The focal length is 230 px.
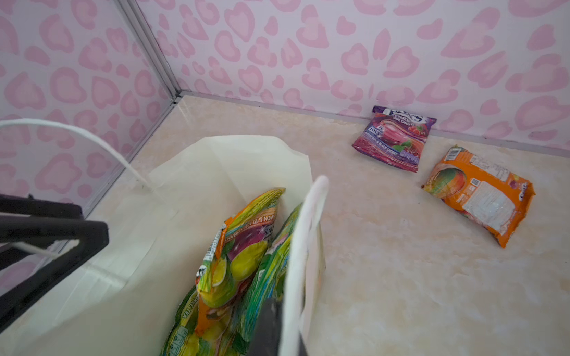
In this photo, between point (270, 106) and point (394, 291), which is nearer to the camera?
point (394, 291)

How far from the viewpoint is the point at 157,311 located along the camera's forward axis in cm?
24.9

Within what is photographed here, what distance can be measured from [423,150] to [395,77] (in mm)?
156

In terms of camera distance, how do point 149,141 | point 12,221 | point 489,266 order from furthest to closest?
1. point 149,141
2. point 489,266
3. point 12,221

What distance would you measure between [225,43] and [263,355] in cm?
63.0

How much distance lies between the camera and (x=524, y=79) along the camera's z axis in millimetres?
427

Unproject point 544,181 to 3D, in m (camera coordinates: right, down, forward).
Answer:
(0.473, 0.007, 0.444)

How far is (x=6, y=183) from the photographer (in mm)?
426

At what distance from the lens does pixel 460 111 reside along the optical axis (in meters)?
0.506

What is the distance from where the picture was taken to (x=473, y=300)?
1.165ft

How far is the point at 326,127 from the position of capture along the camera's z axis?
0.569 metres

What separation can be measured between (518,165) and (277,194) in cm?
50.7

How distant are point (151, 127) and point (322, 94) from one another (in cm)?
53.5

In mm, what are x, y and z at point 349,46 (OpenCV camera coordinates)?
(130, -250, 480)

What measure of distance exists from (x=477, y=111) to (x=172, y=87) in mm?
806

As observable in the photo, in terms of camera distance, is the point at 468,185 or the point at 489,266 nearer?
the point at 489,266

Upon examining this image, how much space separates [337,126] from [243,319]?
1.514 ft

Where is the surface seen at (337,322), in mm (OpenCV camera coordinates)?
(80, 208, 354)

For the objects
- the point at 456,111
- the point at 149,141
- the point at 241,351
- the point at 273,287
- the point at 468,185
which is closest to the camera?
the point at 273,287

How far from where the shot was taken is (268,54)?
55.0 cm

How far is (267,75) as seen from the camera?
1.953ft

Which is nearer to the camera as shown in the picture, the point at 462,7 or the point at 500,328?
the point at 500,328

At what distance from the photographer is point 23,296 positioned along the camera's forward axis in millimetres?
106
